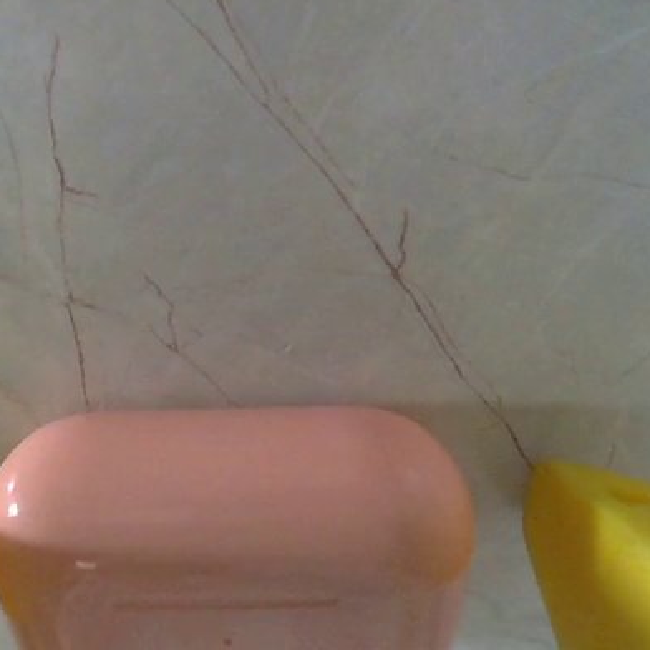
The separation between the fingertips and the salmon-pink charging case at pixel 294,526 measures 2.2 cm.
